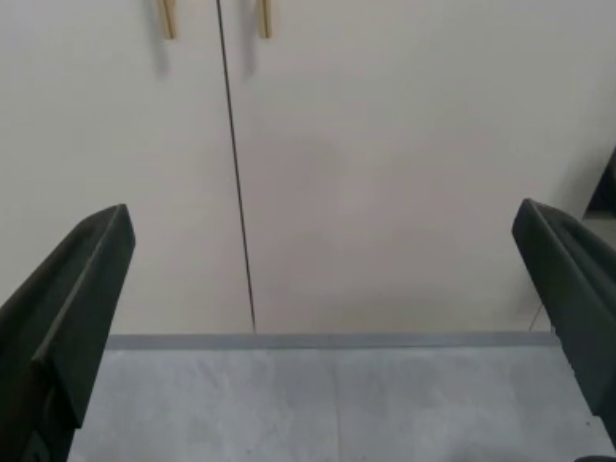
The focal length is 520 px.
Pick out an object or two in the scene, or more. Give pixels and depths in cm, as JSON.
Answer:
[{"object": "cabinet doors", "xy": [19, 93], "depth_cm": 47.2}, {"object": "floor", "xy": [336, 411], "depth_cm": 76.0}]

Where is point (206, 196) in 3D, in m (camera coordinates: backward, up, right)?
(-0.568, 0.038, -0.113)

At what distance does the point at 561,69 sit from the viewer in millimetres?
492

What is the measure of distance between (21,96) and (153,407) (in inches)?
18.86

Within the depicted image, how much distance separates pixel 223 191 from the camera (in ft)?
1.853

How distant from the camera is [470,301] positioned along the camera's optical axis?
0.720 m

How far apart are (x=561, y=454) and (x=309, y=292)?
41.6cm

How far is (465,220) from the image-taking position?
617mm

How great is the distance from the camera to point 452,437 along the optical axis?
73.5cm

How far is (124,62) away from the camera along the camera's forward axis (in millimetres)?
460

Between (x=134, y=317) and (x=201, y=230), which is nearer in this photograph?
(x=201, y=230)

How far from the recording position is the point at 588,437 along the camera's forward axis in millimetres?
737

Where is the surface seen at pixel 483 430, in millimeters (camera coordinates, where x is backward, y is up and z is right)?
(-741, -284, 248)

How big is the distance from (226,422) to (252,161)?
40.9cm

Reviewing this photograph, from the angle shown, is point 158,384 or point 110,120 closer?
point 110,120

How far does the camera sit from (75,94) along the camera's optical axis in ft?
1.565

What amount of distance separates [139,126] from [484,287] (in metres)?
0.480

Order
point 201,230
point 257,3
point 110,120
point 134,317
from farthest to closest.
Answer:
point 134,317 → point 201,230 → point 110,120 → point 257,3
